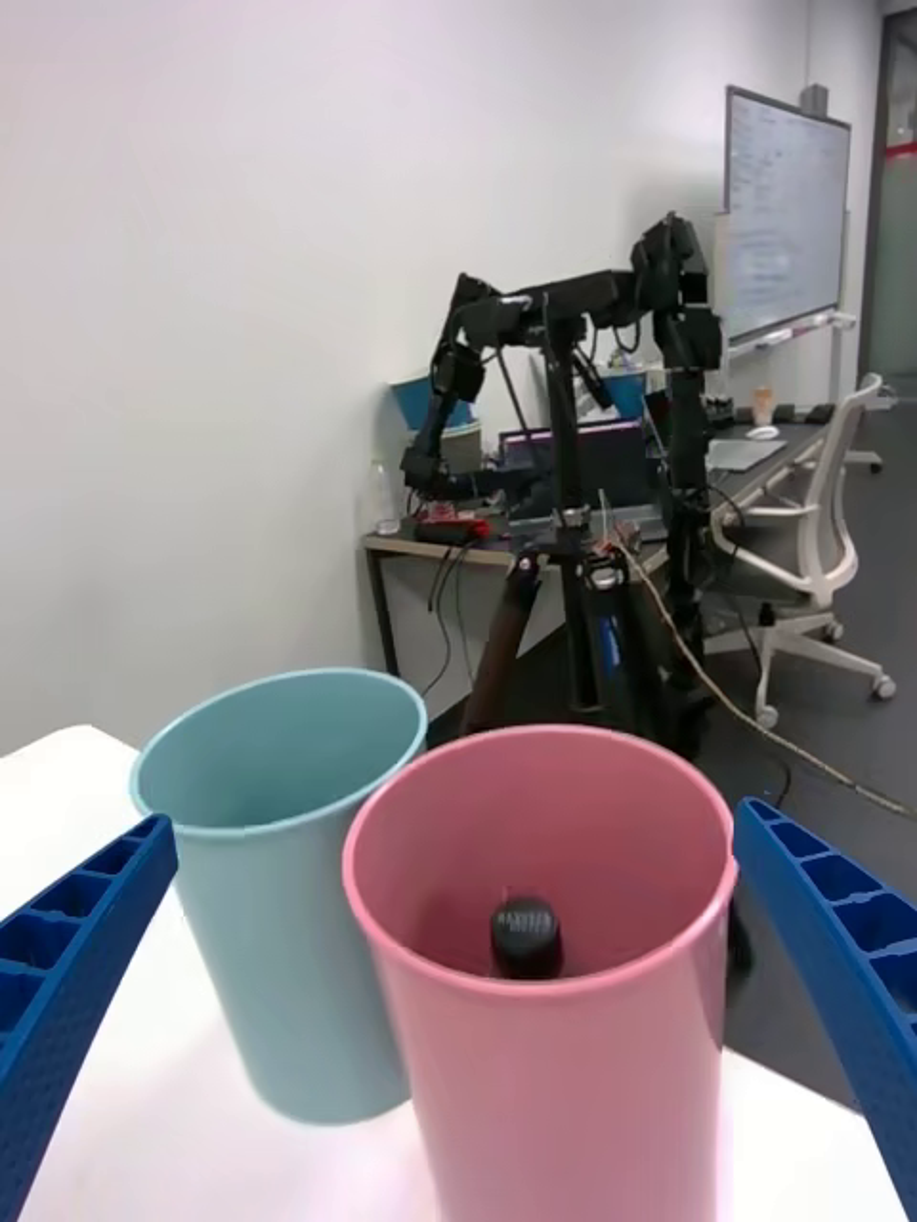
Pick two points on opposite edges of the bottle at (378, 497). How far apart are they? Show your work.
Actual size: about 18.9 cm
Edges: (370, 464), (387, 532)
Apparent size = sqrt((387 - 370)^2 + (532 - 464)^2) = 70 px
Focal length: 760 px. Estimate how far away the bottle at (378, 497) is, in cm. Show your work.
Depth = focal length * actual size / apparent size = 760 * 18.9 / 70 = 205.2 cm
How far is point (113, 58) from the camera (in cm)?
138.5
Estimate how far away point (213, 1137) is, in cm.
43.8
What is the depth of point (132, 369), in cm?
150.2
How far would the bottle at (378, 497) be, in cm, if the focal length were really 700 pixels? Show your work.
Depth = focal length * actual size / apparent size = 700 * 18.9 / 70 = 189.0 cm
